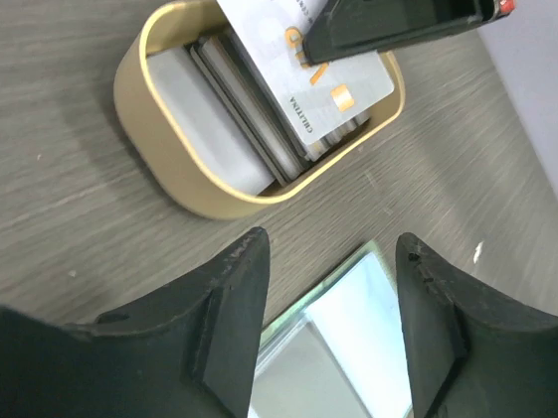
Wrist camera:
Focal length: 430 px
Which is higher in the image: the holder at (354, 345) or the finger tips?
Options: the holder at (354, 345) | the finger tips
the finger tips
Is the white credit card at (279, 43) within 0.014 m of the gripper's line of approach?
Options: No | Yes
No
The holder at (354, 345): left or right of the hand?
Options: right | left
right
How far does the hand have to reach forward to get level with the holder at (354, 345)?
0.9 cm
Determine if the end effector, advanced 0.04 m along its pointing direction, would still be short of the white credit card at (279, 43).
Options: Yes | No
Yes
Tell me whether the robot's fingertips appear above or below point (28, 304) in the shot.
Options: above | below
above
